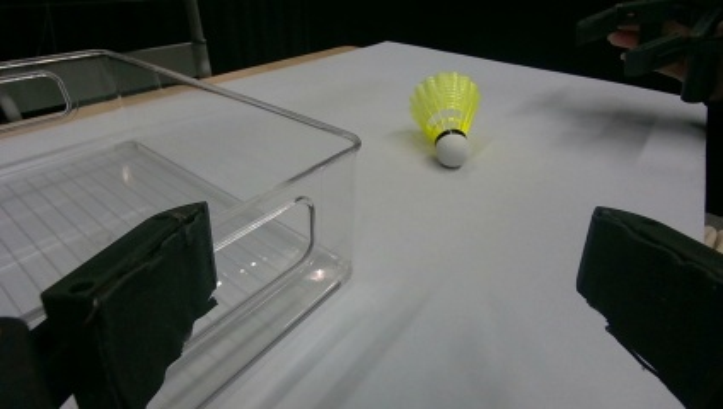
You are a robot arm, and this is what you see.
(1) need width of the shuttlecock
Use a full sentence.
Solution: Side to side, the width of the shuttlecock is about 5 centimetres.
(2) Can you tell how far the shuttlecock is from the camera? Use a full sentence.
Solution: In this image, the depth of the shuttlecock is roughly 31 centimetres.
